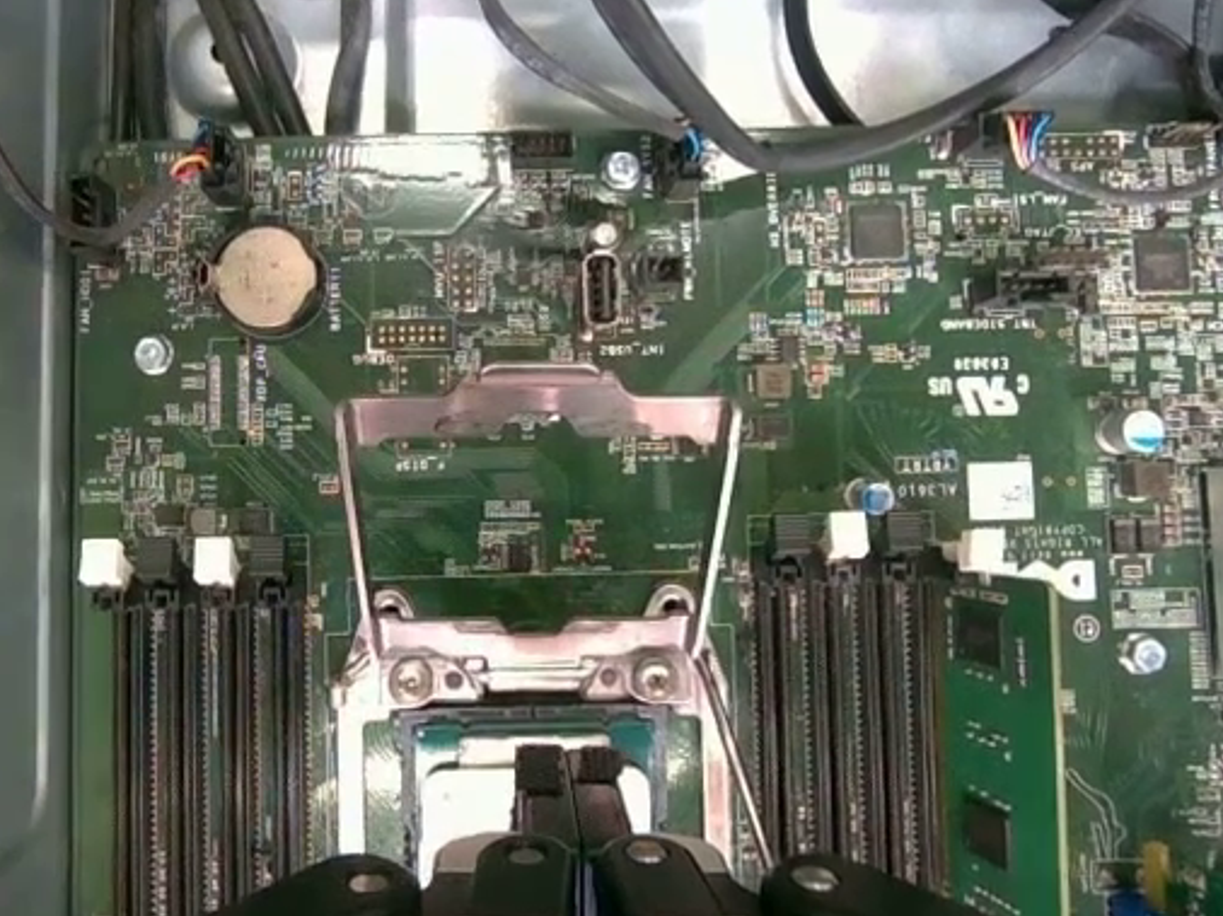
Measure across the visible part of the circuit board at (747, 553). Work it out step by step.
Actual size ~ 21.7 cm
Edges: (79, 544), (1208, 560)
Size in the image = sqrt((1208 - 79)**2 + (560 - 544)**2) = 1129 px
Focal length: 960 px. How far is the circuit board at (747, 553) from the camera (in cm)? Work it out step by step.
Distance from the camera = focal length * actual size / size in the image = 960 * 21.7 / 1129 = 18.5 cm
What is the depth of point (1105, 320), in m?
0.192
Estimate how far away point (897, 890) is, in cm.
10.1
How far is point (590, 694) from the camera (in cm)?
18.3
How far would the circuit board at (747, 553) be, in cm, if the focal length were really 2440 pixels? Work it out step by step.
Distance from the camera = focal length * actual size / size in the image = 2440 * 21.7 / 1129 = 46.9 cm
